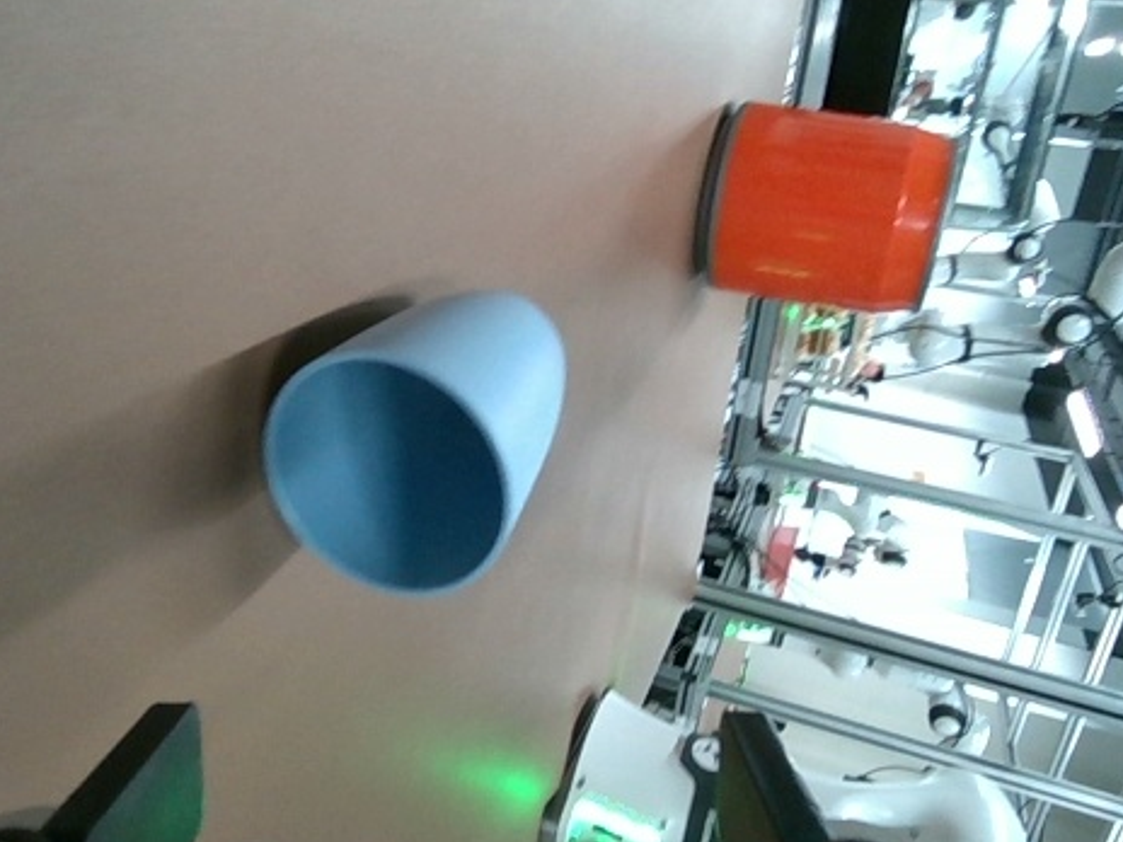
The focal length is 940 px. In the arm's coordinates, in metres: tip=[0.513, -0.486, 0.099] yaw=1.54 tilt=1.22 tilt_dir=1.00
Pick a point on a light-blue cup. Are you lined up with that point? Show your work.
Light-blue cup: at (407, 441)
Going straight down, the gripper lands at: (8, 606)
Error right in the image ~ 0.137 m
Error up in the image ~ -0.043 m, ignoring height (the point only appears above the landing spot because of the viewpoint)
Image right, in the arm's axes = (cos(yaw), sin(yaw)) = (cos(1.54), sin(1.54)) = (0.031, 1.000)
Image up, in the arm's axes = (-sin(yaw), cos(yaw)) = (-1.000, 0.031)
Move = error right * image right + error up * image up = 0.137 * (0.031, 1.000) + (-0.043) * (-1.000, 0.031) = (0.047, 0.136) m
Target = tip + move = (0.513, -0.486) + (0.047, 0.136) = (0.560, -0.350) m
Distance to move = sqrt(0.047**2 + 0.136**2) = 0.144 m
Lined up (within 0.02 m)? 0.144 >= 0.02, so no
